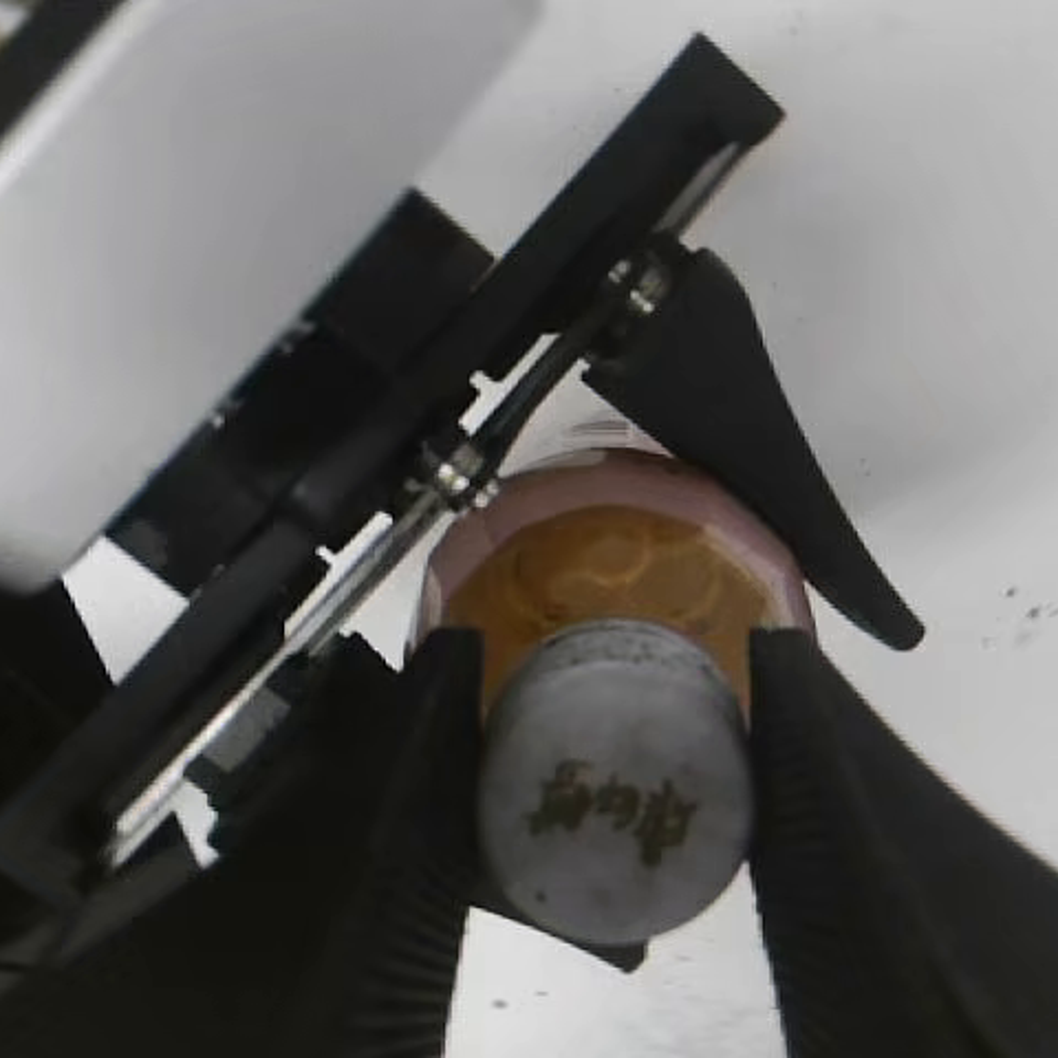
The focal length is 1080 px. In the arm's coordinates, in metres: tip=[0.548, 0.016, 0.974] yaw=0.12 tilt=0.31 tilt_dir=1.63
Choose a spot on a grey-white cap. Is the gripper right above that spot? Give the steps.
Grey-white cap: at (611, 781)
Where the gripper would land: (620, 715)
Gap right in the picture ≈ -0.001 m
Gap up in the picture ≈ -0.002 m
Picture right, in the arm's axes = (cos(yaw), sin(yaw)) = (cos(0.12), sin(0.12)) = (0.993, 0.120)
Picture up, in the arm's axes = (-sin(yaw), cos(yaw)) = (-0.120, 0.993)
Move = gap right × picture right + gap up × picture up = -0.001 × (0.993, 0.120) + (-0.002) × (-0.120, 0.993) = (-0.001, -0.002) m
Target = tip + move = (0.548, 0.016) + (-0.001, -0.002) = (0.547, 0.014) m
Length of the move = √((-0.001)² + (-0.002)²) = 0.002 m
Lined up (within 0.02 m)? 0.002 < 0.02, so yes
